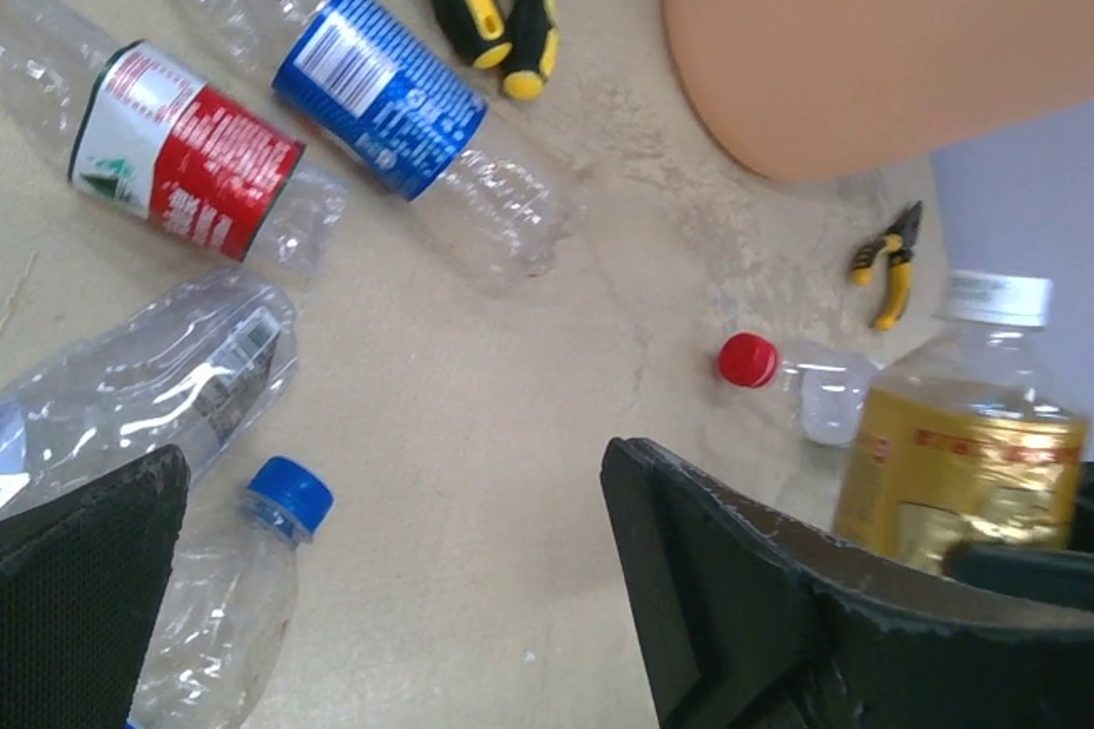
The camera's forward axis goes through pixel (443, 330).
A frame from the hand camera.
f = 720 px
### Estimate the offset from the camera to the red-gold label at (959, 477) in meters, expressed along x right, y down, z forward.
(0.171, 0.049, 0.237)

